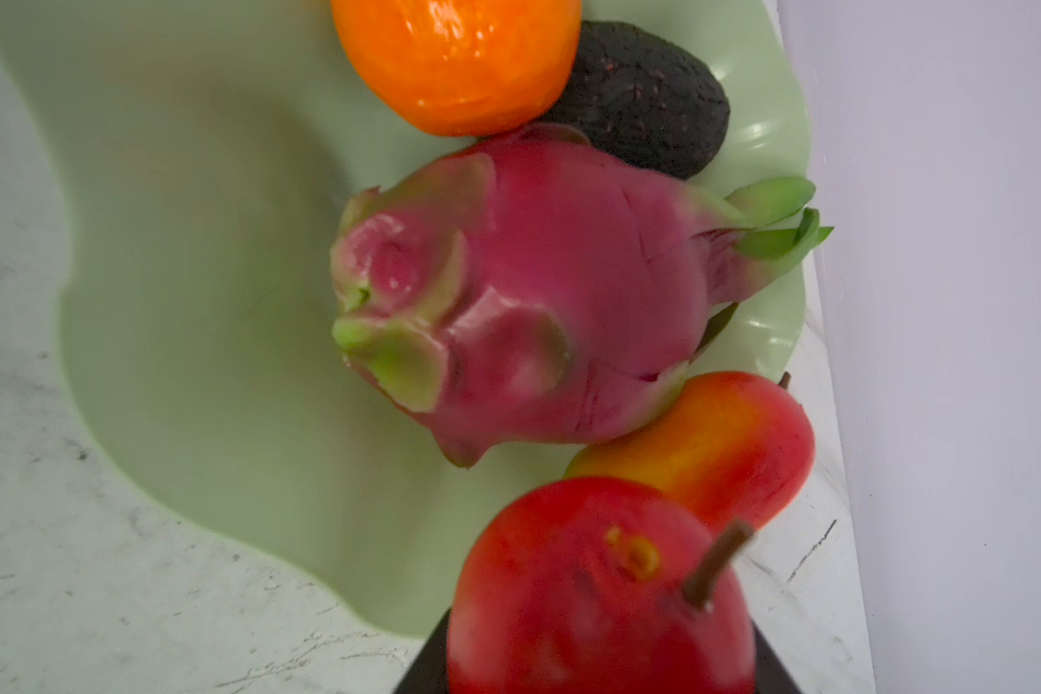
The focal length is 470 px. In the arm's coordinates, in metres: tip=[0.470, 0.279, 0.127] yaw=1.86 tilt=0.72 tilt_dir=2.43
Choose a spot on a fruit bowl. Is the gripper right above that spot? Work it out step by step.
Fruit bowl: pixel (186, 415)
Where the gripper would land: (450, 506)
Offset right in the image ≈ -0.061 m
Offset up in the image ≈ 0.038 m
Image right, in the arm's axes = (cos(yaw), sin(yaw)) = (cos(1.86), sin(1.86)) = (-0.285, 0.958)
Image up, in the arm's axes = (-sin(yaw), cos(yaw)) = (-0.958, -0.285)
Move = offset right × image right + offset up × image up = -0.061 × (-0.285, 0.958) + 0.038 × (-0.958, -0.285) = (-0.019, -0.069) m
New position = tip + move = (0.470, 0.279) + (-0.019, -0.069) = (0.451, 0.210) m
Distance to move = √((-0.019)² + (-0.069)²) = 0.072 m
Lined up (within 0.02 m)? 0.072 ≥ 0.02, so no
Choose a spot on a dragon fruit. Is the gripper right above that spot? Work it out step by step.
Dragon fruit: pixel (537, 272)
Where the gripper would land: (450, 506)
Offset right in the image ≈ 0.000 m
Offset up in the image ≈ 0.066 m
Image right, in the arm's axes = (cos(yaw), sin(yaw)) = (cos(1.86), sin(1.86)) = (-0.285, 0.958)
Image up, in the arm's axes = (-sin(yaw), cos(yaw)) = (-0.958, -0.285)
Move = offset right × image right + offset up × image up = 0.000 × (-0.285, 0.958) + 0.066 × (-0.958, -0.285) = (-0.063, -0.019) m
New position = tip + move = (0.470, 0.279) + (-0.063, -0.019) = (0.407, 0.260) m
Distance to move = √((-0.063)² + (-0.019)²) = 0.066 m
Lined up (within 0.02 m)? 0.066 ≥ 0.02, so no
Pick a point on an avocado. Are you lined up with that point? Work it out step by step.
Avocado: pixel (645, 99)
Where the gripper would land: (450, 506)
Offset right in the image ≈ 0.054 m
Offset up in the image ≈ 0.119 m
Image right, in the arm's axes = (cos(yaw), sin(yaw)) = (cos(1.86), sin(1.86)) = (-0.285, 0.958)
Image up, in the arm's axes = (-sin(yaw), cos(yaw)) = (-0.958, -0.285)
Move = offset right × image right + offset up × image up = 0.054 × (-0.285, 0.958) + 0.119 × (-0.958, -0.285) = (-0.129, 0.018) m
New position = tip + move = (0.470, 0.279) + (-0.129, 0.018) = (0.341, 0.297) m
Distance to move = √((-0.129)² + 0.018²) = 0.130 m
Lined up (within 0.02 m)? 0.130 ≥ 0.02, so no
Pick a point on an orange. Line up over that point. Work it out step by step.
Orange: pixel (458, 26)
Where the gripper would land: (450, 506)
Offset right in the image ≈ -0.011 m
Offset up in the image ≈ 0.113 m
Image right, in the arm's axes = (cos(yaw), sin(yaw)) = (cos(1.86), sin(1.86)) = (-0.285, 0.958)
Image up, in the arm's axes = (-sin(yaw), cos(yaw)) = (-0.958, -0.285)
Move = offset right × image right + offset up × image up = -0.011 × (-0.285, 0.958) + 0.113 × (-0.958, -0.285) = (-0.105, -0.043) m
New position = tip + move = (0.470, 0.279) + (-0.105, -0.043) = (0.365, 0.236) m
Distance to move = √((-0.105)² + (-0.043)²) = 0.113 m
Lined up before moving (within 0.02 m)? 0.113 ≥ 0.02, so no
